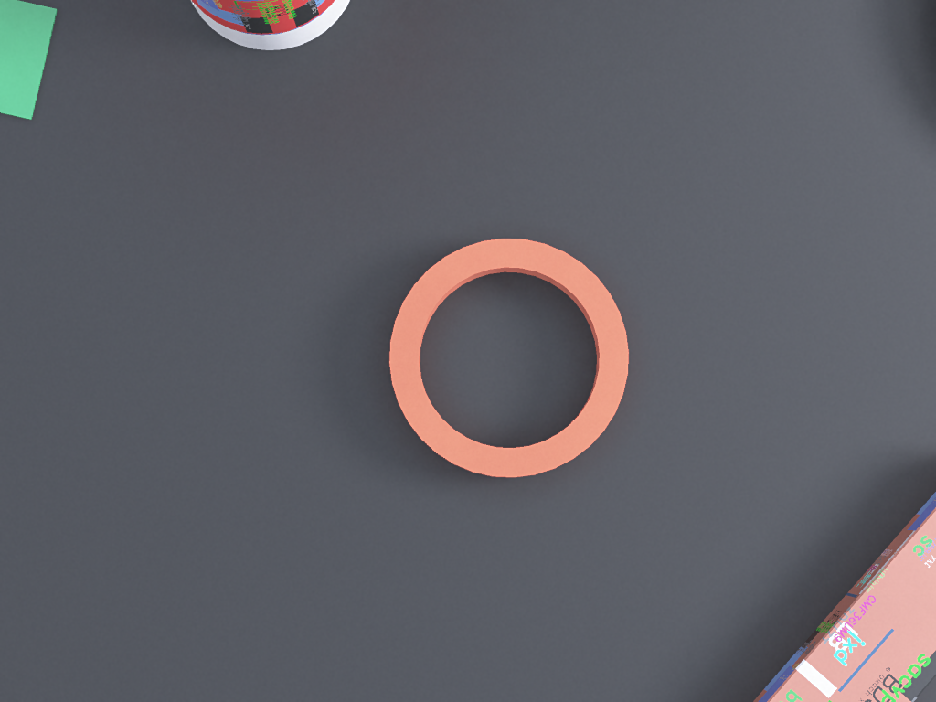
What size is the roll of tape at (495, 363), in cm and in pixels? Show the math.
Real span ≈ 10.0 cm
Edges: (402, 411), (615, 304)
Apparent span = √((615 − 402)² + (411 − 304)²) = 238 px
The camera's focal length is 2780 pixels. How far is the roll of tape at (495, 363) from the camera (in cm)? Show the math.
Distance = focal length × real span ÷ apparent span = 2780 × 10.0 ÷ 238 = 116.8 cm
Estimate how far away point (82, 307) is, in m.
1.191
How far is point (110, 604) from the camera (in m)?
1.185
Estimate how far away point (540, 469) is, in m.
1.164
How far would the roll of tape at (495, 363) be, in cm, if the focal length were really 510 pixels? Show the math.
Distance = focal length × real span ÷ apparent span = 510 × 10.0 ÷ 238 = 21.4 cm
